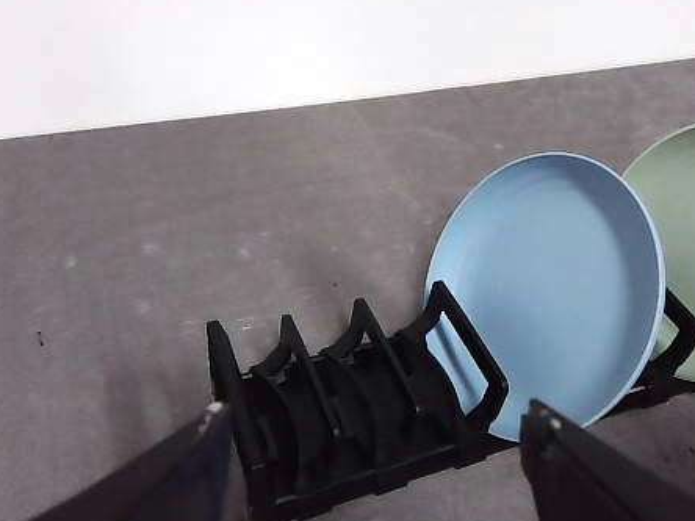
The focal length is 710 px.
Given that the plate rack located at <367, 413> won't move, must the blue plate located at <550, 287> go left or right to reach it?
left
Picture-wise, does getting the plate rack located at <367, 413> to the blue plate located at <550, 287> require moving it down or up?
up
Would advancing the gripper 15 cm along its pointing direction carry the fingertips beyond the point level with the plate rack located at <367, 413>? Return a boolean.
false
